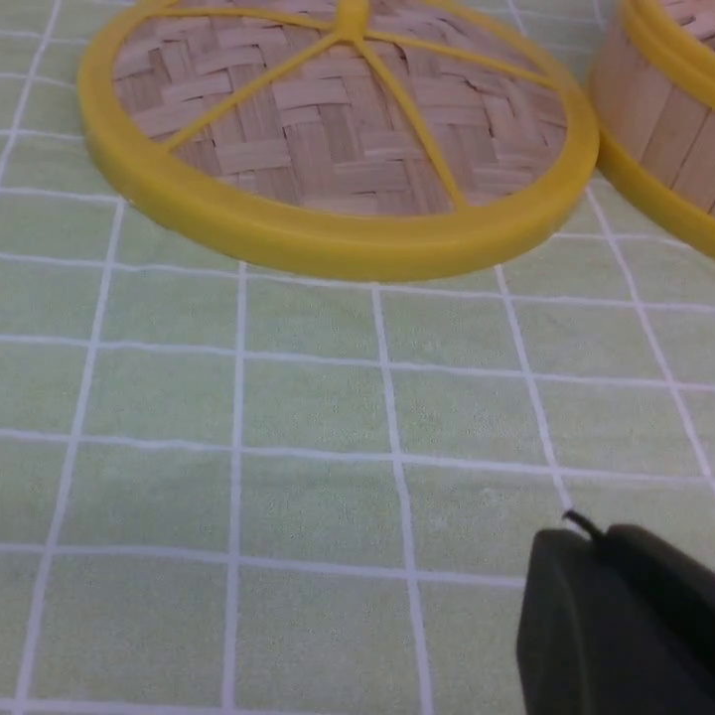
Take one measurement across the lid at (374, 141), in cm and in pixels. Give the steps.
Real span ≈ 20.8 cm
Opposite edges: (86, 141), (597, 141)
Span in pixels = 597 - 86 = 511 px
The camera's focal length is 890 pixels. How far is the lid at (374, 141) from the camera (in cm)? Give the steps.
Depth = focal length * real span / span in pixels = 890 * 20.8 / 511 = 36.2 cm
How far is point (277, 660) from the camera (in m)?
0.216
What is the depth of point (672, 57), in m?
0.340
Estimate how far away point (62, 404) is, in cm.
26.7
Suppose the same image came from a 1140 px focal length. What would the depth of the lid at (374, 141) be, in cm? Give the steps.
Depth = focal length * real span / span in pixels = 1140 * 20.8 / 511 = 46.4 cm
